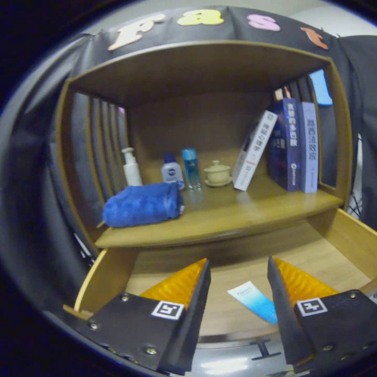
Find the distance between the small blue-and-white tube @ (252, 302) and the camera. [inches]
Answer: Roughly 7.9 in.
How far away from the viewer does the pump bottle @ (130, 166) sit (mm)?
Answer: Roughly 494 mm.
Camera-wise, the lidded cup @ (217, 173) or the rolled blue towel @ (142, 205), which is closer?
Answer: The rolled blue towel.
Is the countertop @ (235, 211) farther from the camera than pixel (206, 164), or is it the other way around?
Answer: Pixel (206, 164).
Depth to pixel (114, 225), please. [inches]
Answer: Roughly 13.3 in.
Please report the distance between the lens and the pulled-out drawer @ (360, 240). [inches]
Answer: Roughly 6.8 in.
